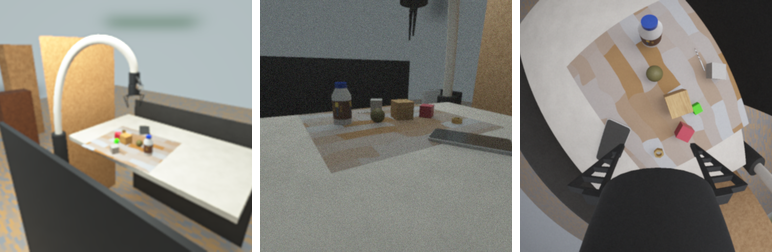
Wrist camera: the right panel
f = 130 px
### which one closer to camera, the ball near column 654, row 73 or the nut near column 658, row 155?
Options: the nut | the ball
the ball

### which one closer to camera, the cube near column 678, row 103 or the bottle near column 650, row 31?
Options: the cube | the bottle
the bottle

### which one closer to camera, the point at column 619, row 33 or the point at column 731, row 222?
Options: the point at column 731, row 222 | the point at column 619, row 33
the point at column 619, row 33

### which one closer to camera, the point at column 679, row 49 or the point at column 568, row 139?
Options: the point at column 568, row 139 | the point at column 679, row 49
the point at column 679, row 49

